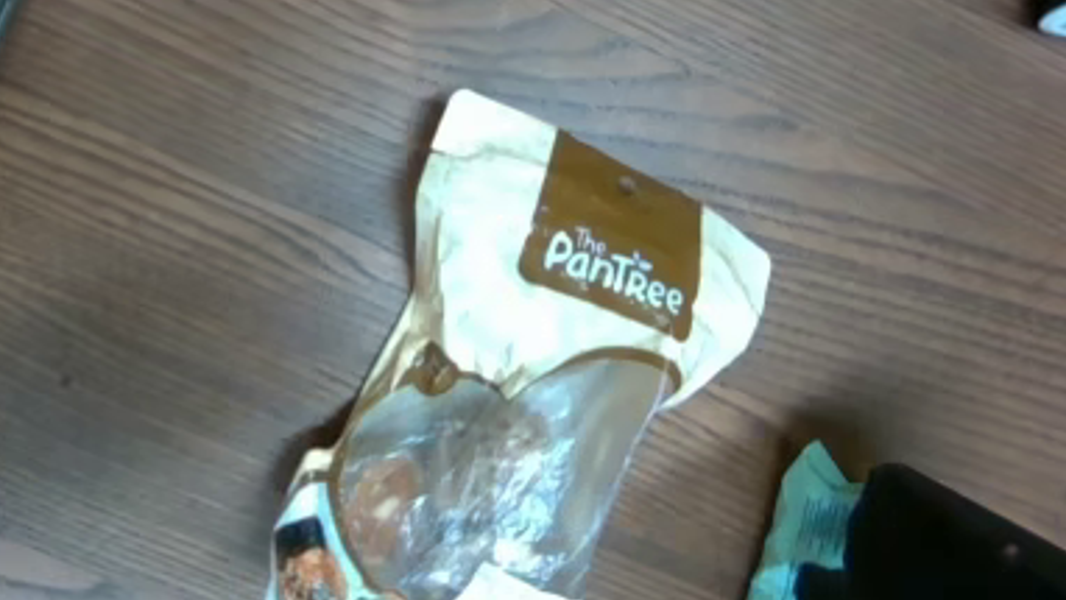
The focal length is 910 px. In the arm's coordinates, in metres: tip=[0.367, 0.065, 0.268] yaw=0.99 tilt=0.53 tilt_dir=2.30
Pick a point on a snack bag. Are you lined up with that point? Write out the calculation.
Snack bag: pixel (590, 283)
Where the gripper would land: (304, 302)
Error right in the picture ≈ 0.101 m
Error up in the picture ≈ 0.011 m
Picture right, in the arm's axes = (cos(yaw), sin(yaw)) = (cos(0.99), sin(0.99)) = (0.549, 0.836)
Picture up, in the arm's axes = (-sin(yaw), cos(yaw)) = (-0.836, 0.549)
Move = error right * picture right + error up * picture up = 0.101 * (0.549, 0.836) + 0.011 * (-0.836, 0.549) = (0.046, 0.090) m
Target = tip + move = (0.367, 0.065) + (0.046, 0.090) = (0.413, 0.155) m
Distance to move = sqrt(0.046^2 + 0.090^2) = 0.101 m
Lined up (within 0.02 m)? 0.101 >= 0.02, so no
